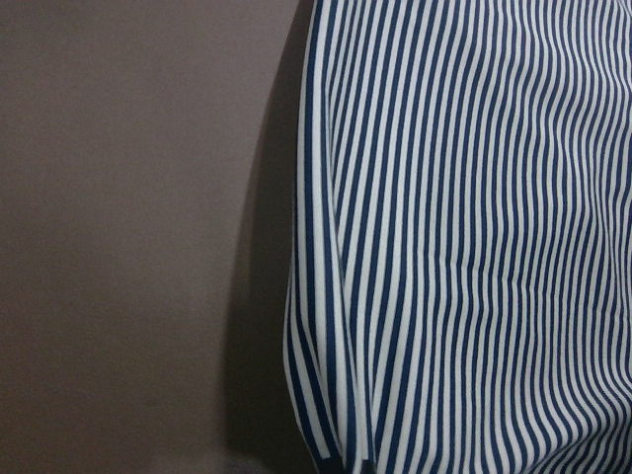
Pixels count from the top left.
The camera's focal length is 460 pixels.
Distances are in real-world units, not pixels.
Straight-line distance, the spot at x=90, y=353 to the spot at x=352, y=198: 4.5 in.
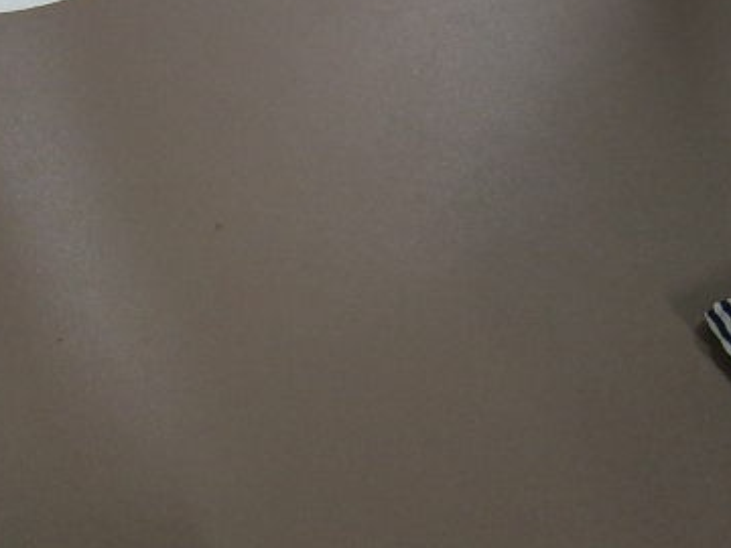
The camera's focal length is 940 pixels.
Straight-line distance, the spot at x=74, y=163 to the spot at x=685, y=329: 8.6 in.
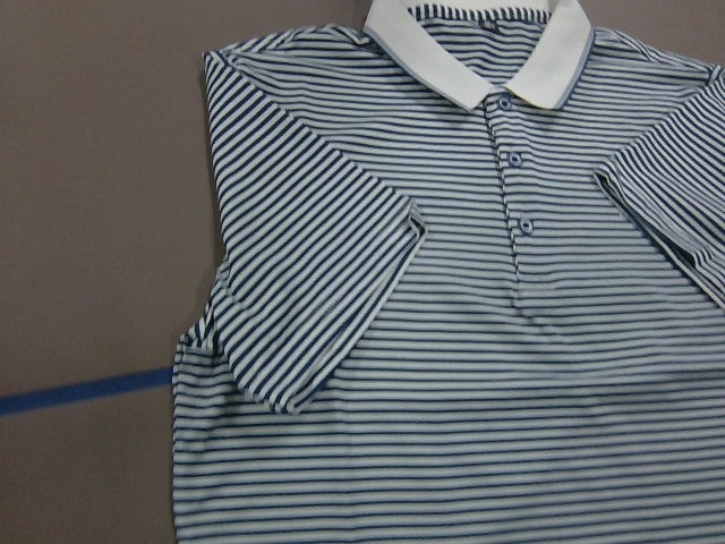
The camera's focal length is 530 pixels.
Straight-line distance, the spot at x=468, y=438 to the spot at x=355, y=87: 9.8 in.
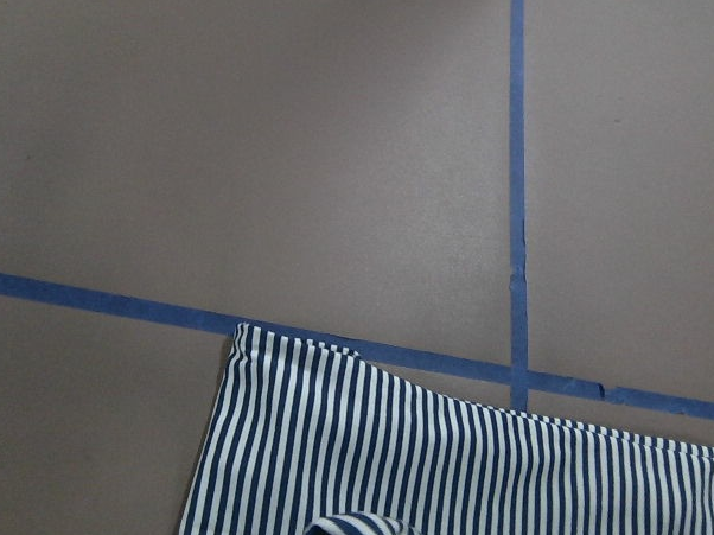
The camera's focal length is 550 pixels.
Straight-line distance, the spot at x=469, y=518 to the spot at x=709, y=507: 5.1 in.
